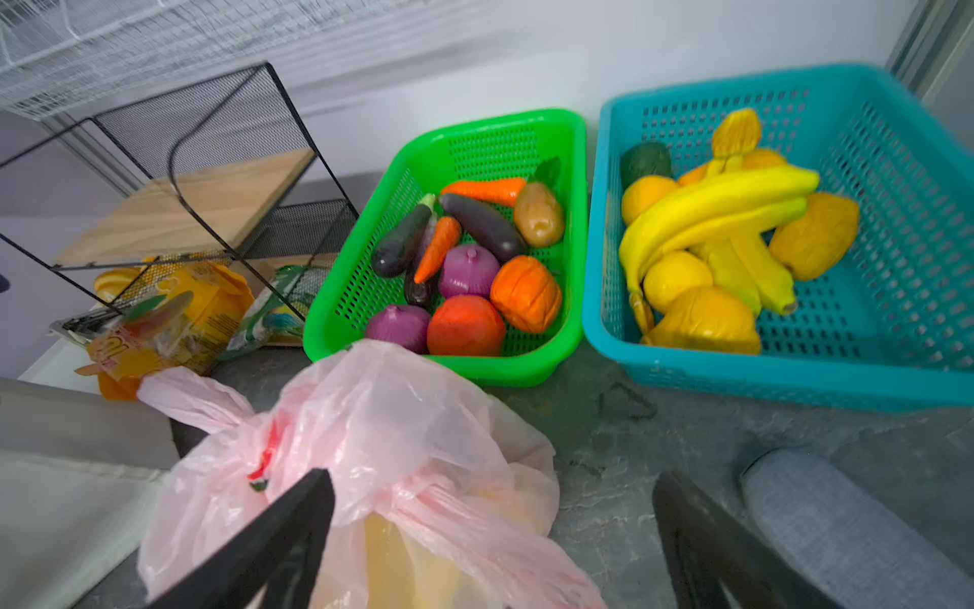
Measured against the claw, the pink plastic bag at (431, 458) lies left.
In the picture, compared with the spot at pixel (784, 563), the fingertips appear higher.
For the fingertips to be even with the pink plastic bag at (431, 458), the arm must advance 5.2 centimeters.
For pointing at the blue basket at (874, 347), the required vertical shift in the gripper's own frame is down.
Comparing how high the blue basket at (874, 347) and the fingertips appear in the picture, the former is higher.
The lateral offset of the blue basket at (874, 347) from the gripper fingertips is 31.5 centimeters to the right.
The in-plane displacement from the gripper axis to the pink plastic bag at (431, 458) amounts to 2.8 centimeters to the left and 5.3 centimeters down.
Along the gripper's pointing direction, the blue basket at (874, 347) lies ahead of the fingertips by 16.5 centimeters.
